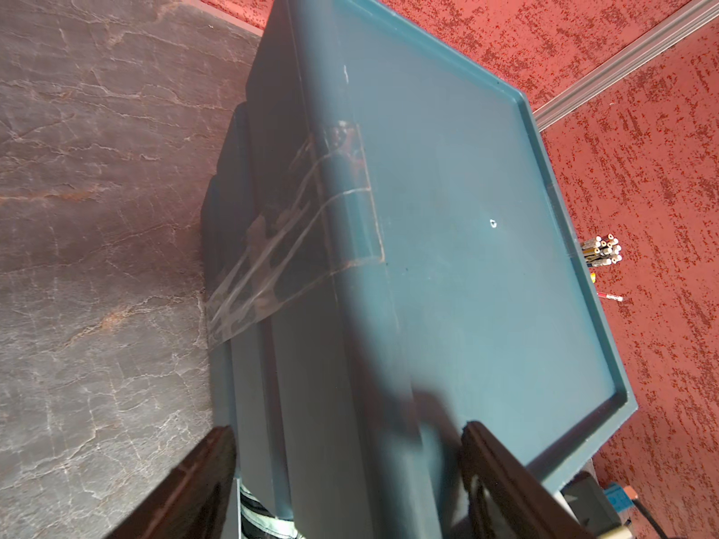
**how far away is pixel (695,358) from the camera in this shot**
approx. 53.3 centimeters

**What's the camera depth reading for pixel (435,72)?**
approx. 16.0 centimeters

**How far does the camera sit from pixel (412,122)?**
approx. 13.5 centimeters

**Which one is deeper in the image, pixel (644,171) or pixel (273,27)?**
pixel (644,171)

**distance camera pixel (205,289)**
approx. 24.9 centimeters

